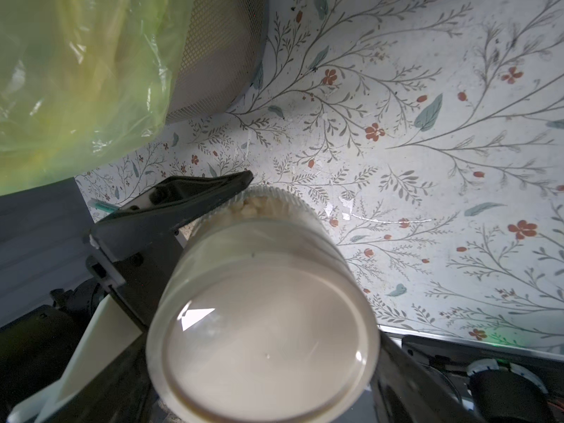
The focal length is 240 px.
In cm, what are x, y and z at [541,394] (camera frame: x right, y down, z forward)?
(27.2, 18.0, 27.3)

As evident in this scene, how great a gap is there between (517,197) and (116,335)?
0.341 metres

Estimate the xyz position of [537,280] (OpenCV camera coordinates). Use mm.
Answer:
(254, 64, 256)

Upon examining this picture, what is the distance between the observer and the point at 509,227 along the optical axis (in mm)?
250

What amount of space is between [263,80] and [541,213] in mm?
312

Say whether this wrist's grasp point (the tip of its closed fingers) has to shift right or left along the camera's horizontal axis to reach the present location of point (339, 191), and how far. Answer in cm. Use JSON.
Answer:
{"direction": "right", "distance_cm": 7.8}

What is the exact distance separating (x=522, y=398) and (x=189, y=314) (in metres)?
0.364

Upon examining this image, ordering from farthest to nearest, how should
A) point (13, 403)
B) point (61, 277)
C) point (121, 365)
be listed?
1. point (61, 277)
2. point (13, 403)
3. point (121, 365)

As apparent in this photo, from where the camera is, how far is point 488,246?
0.263 metres

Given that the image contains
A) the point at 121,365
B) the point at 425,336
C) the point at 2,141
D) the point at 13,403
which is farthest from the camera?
the point at 425,336

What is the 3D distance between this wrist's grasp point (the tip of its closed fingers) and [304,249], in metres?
0.044

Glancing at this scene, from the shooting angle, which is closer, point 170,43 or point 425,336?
point 170,43

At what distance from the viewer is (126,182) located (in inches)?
19.85

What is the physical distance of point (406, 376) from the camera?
0.073 m

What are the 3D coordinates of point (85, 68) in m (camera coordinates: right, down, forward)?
(-0.093, -0.063, 0.105)

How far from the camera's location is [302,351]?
84mm

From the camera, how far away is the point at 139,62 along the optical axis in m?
0.121

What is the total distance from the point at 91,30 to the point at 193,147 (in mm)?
294

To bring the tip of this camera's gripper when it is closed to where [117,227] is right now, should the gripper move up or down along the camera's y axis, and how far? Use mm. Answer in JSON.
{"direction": "up", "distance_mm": 42}

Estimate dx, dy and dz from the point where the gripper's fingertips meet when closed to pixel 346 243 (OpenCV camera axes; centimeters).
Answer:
(9.2, -0.9, 23.4)

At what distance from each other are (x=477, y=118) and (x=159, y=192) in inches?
10.99

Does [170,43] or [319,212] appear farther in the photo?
[319,212]

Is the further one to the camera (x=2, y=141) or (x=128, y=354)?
(x=2, y=141)

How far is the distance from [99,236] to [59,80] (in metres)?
0.069

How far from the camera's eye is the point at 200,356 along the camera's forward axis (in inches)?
3.20

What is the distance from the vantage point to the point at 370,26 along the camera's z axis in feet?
0.779

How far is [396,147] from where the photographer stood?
0.265 meters
